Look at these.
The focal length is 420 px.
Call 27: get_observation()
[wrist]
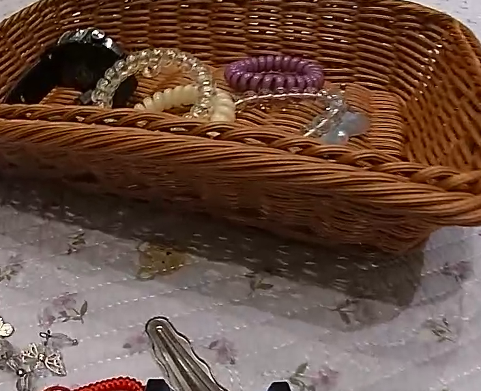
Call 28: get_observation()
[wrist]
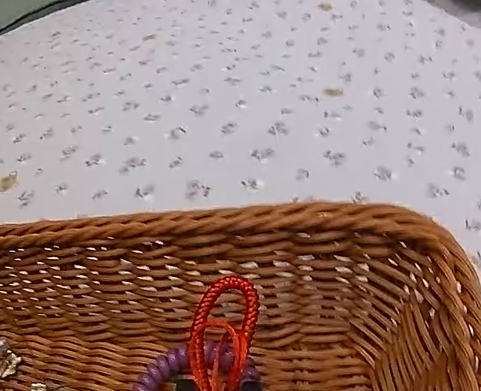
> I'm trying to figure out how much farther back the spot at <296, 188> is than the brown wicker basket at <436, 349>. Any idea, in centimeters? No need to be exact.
Around 13 centimetres
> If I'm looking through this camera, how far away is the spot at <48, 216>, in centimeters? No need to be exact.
Around 28 centimetres
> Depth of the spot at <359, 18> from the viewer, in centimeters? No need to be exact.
Around 47 centimetres
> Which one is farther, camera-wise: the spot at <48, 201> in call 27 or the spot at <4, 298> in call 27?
The spot at <48, 201> in call 27
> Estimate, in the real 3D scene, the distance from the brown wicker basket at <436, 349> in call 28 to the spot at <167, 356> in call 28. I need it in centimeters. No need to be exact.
Around 11 centimetres
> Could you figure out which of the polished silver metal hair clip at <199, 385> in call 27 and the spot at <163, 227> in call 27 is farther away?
The spot at <163, 227> in call 27
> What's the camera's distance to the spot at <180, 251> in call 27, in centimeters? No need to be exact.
Around 16 centimetres
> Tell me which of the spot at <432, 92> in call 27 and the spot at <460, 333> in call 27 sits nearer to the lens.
The spot at <460, 333> in call 27
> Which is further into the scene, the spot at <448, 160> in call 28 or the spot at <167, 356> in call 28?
The spot at <448, 160> in call 28
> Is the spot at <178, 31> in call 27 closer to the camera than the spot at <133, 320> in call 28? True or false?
False
